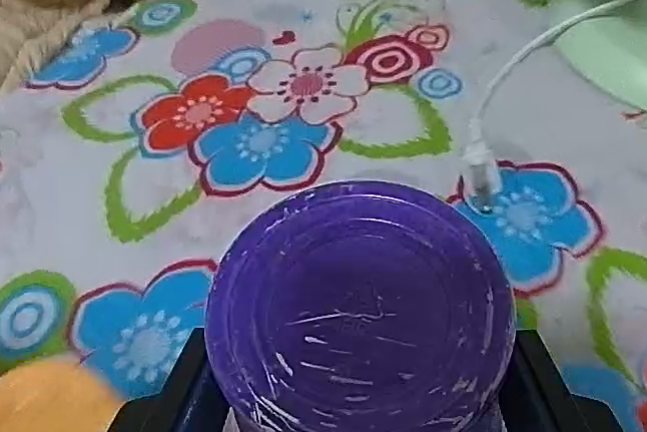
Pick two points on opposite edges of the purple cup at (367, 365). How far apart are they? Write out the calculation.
Physical span ≈ 4.7 cm
Endpoints: (211, 365), (508, 365)
Span in the image = 508 - 211 = 297 px
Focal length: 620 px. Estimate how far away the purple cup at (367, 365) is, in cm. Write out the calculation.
Distance = focal length * physical span / span in the image = 620 * 4.7 / 297 = 9.8 cm
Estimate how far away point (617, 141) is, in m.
0.324
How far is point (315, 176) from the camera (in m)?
0.309
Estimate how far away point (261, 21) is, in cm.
40.5
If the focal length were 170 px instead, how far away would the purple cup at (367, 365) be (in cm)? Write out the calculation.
Distance = focal length * physical span / span in the image = 170 * 4.7 / 297 = 2.7 cm
